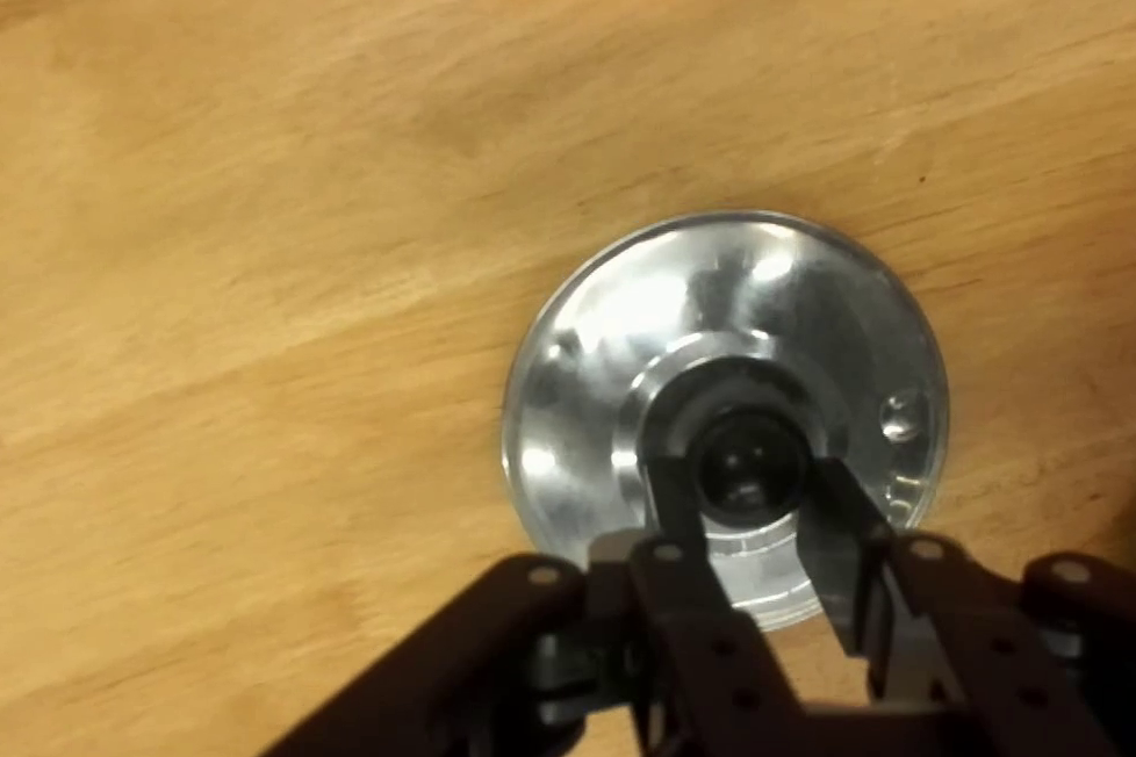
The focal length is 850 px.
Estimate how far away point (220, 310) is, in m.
0.186
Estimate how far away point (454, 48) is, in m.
0.170
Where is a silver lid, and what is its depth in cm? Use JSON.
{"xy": [743, 297], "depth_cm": 17.1}
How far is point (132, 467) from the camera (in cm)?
19.7
